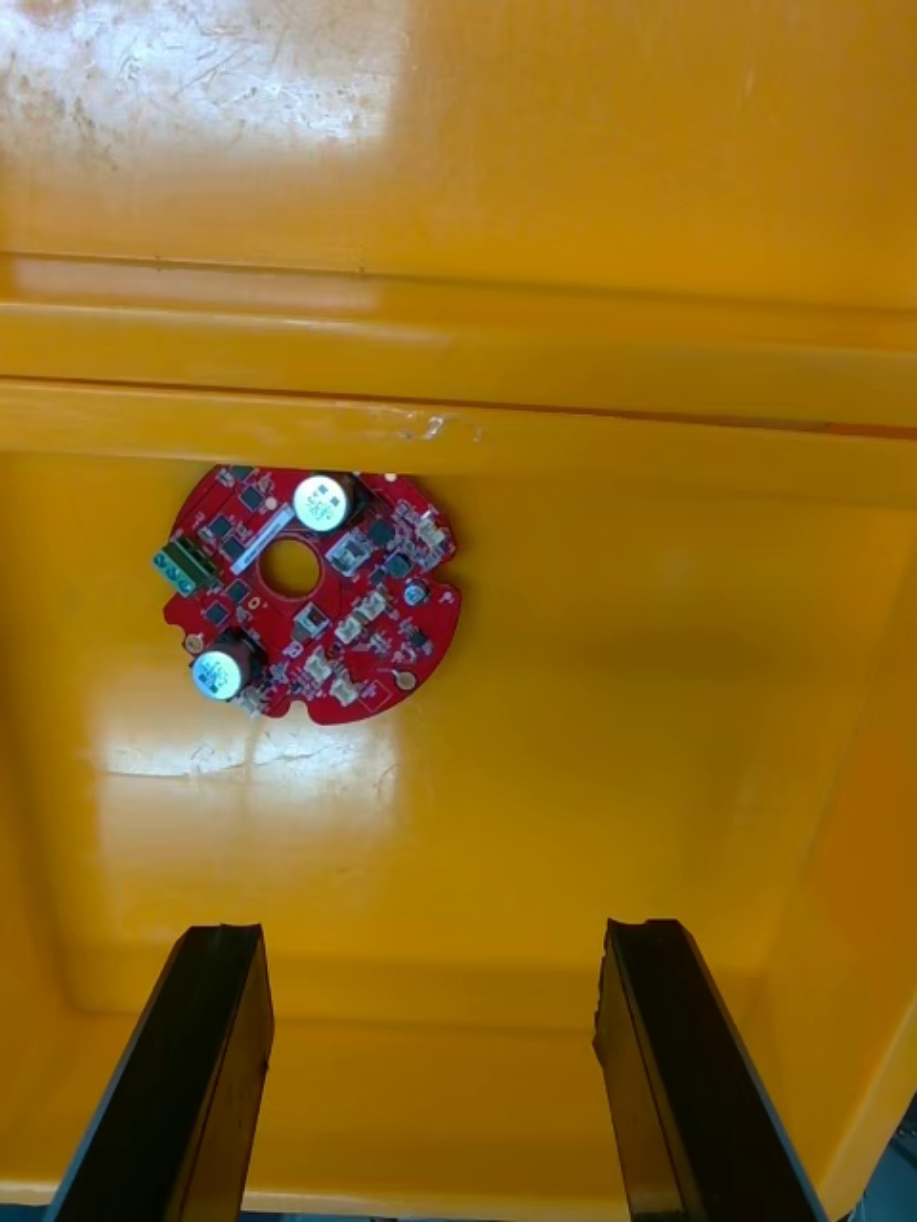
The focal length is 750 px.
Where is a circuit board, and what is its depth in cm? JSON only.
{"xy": [377, 617], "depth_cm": 23.0}
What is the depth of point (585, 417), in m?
0.15
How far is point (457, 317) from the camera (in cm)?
15.6
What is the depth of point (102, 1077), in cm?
30.8
